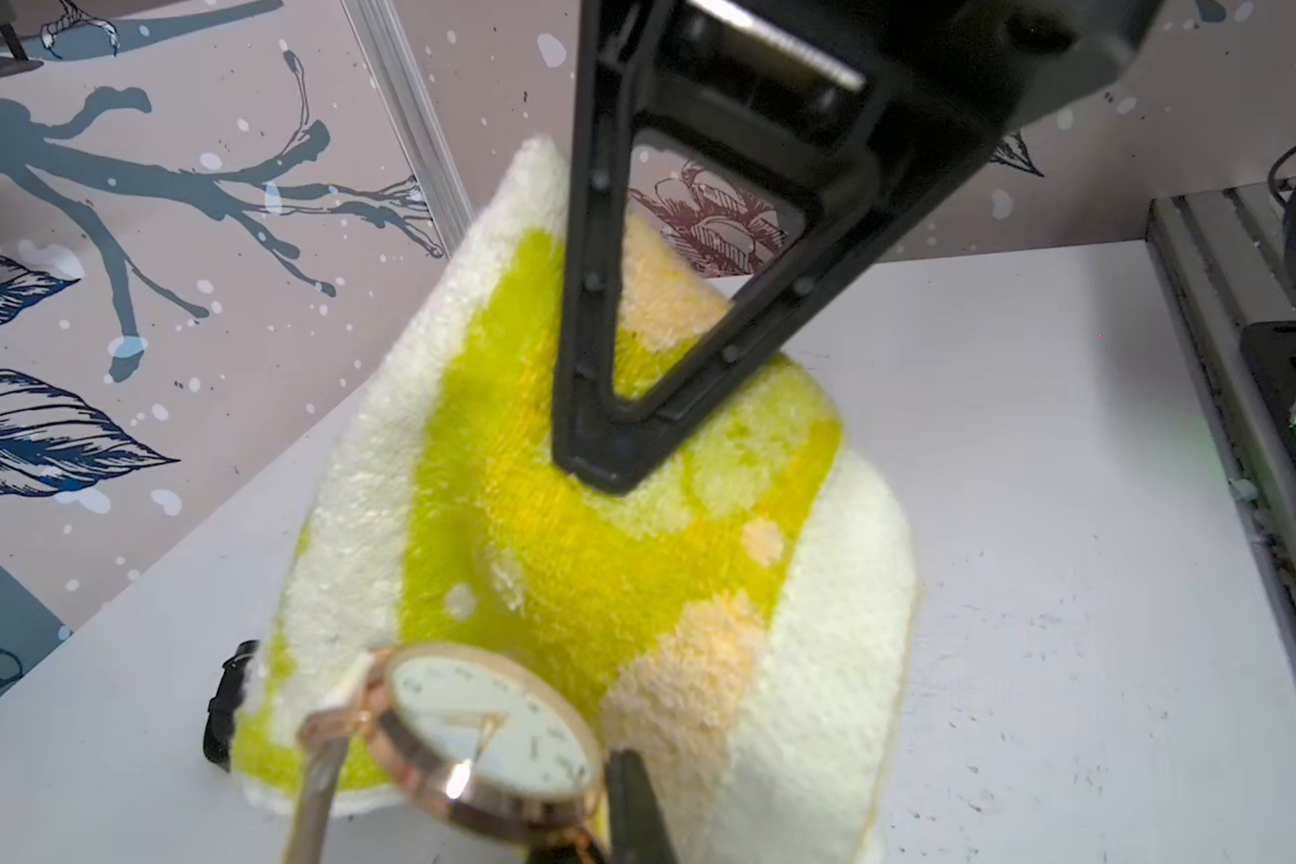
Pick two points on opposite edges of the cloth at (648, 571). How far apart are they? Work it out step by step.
True size ~ 10.1 cm
Edge pixels: (338, 443), (902, 676)
Size in the image = sqrt((902 - 338)**2 + (676 - 443)**2) = 610 px
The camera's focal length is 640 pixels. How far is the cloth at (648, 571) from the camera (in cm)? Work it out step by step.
Distance from the camera = focal length * true size / size in the image = 640 * 10.1 / 610 = 10.6 cm
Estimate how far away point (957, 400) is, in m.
0.41
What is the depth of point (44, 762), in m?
0.40
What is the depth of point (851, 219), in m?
0.10
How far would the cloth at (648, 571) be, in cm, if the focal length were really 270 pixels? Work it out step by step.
Distance from the camera = focal length * true size / size in the image = 270 * 10.1 / 610 = 4.5 cm
